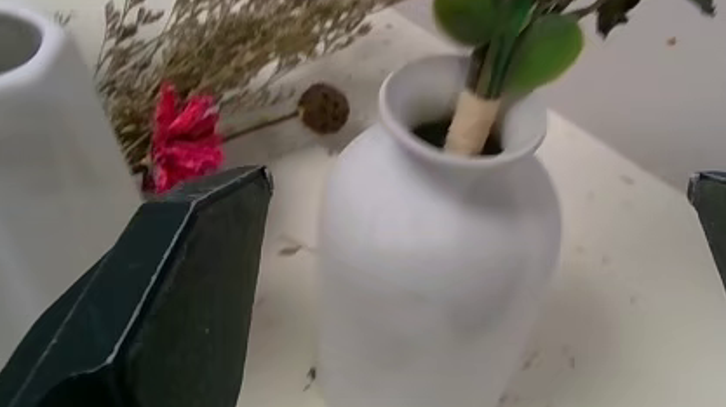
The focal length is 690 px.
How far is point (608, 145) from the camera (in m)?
0.404
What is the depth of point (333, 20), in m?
0.358
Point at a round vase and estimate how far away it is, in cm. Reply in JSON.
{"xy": [436, 260], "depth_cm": 20.1}
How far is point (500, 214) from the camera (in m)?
0.199
